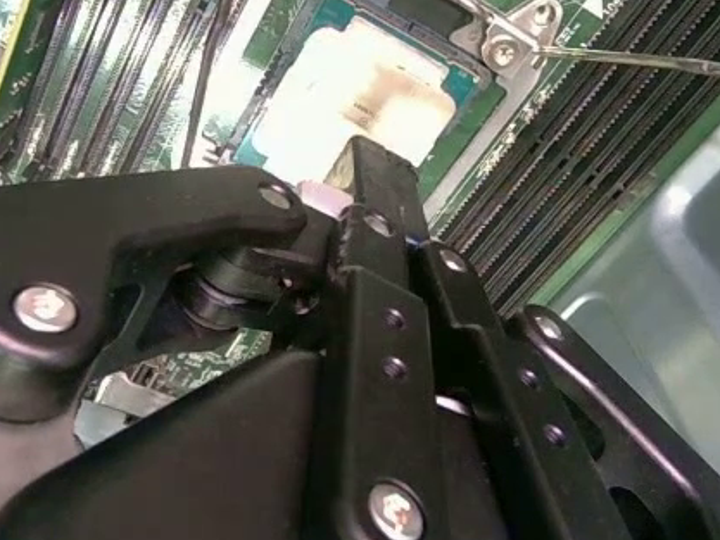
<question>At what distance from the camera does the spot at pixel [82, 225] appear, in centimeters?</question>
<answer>8.3 centimeters, roughly.</answer>
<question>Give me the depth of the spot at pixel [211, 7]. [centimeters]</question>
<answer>16.3 centimeters.</answer>
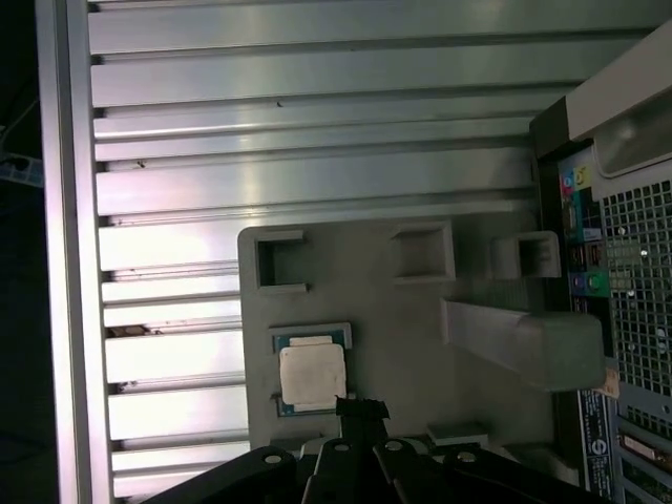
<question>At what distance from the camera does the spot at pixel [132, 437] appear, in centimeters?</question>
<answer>29.1 centimeters, roughly.</answer>
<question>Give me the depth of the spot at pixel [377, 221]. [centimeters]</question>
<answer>29.7 centimeters.</answer>
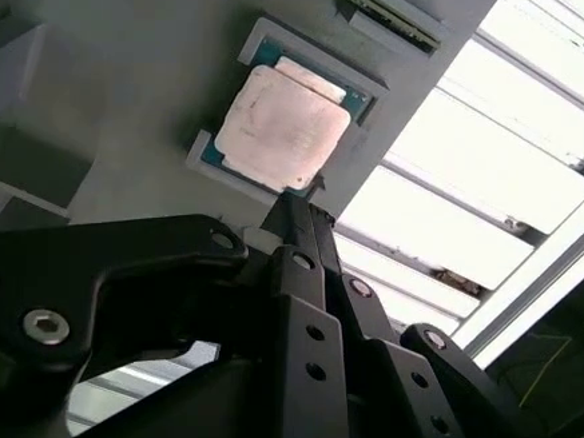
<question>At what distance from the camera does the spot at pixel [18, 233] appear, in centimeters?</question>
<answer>8.5 centimeters, roughly.</answer>
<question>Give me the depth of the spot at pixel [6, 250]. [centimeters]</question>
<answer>8.0 centimeters.</answer>
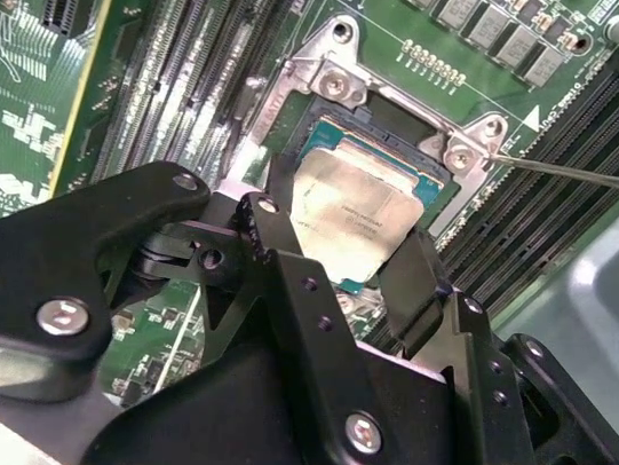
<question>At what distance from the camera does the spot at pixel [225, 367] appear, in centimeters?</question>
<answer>7.3 centimeters, roughly.</answer>
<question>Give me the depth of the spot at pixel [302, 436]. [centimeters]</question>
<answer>6.5 centimeters.</answer>
